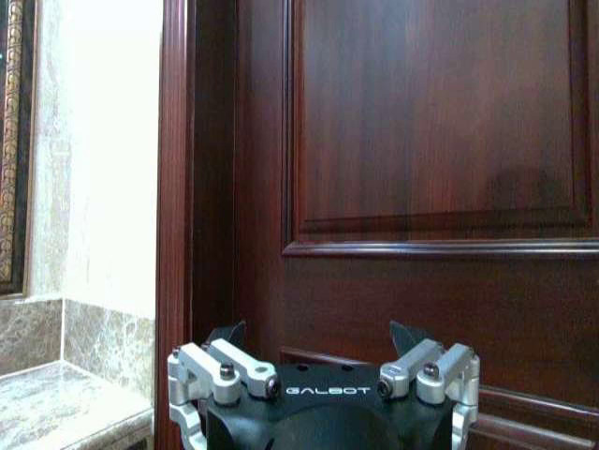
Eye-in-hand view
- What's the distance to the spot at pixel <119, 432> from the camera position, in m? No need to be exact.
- 0.49 meters.
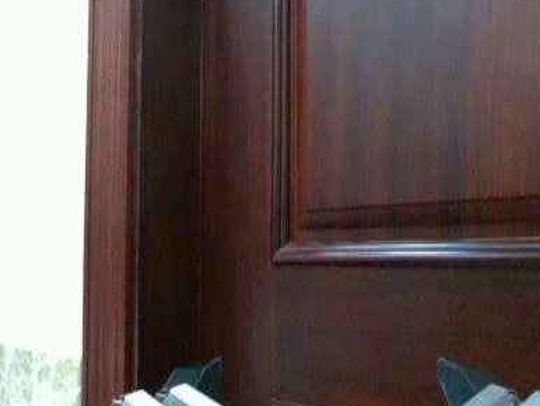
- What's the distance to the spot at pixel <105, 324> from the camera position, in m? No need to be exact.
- 0.54 meters.
